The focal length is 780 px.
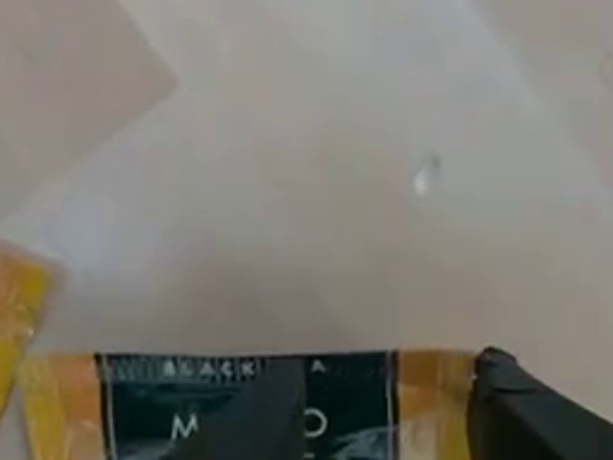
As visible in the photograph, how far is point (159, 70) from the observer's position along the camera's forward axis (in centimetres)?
12.7

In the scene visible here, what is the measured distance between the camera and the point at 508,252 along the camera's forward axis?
13.1 centimetres

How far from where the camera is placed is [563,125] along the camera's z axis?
5.16 inches

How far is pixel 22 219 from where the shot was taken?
0.125m

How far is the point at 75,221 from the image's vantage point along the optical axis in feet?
0.414

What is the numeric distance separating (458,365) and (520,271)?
0.77 inches

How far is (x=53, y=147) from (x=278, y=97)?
3.7 cm

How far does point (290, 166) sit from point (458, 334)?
0.130 ft

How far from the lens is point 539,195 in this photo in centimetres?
13.1

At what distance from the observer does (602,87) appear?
5.17 inches

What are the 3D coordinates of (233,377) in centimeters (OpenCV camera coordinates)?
(-1.2, 2.4, 12.4)

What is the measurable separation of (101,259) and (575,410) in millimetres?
77

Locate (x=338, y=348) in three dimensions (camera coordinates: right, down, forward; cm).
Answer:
(0.5, 2.0, 12.9)

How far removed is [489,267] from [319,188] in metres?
0.032

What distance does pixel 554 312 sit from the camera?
0.132 metres

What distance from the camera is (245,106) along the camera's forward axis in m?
0.128

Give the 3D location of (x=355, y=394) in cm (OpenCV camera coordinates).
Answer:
(0.8, 2.6, 12.1)

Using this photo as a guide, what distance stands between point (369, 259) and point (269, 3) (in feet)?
0.146
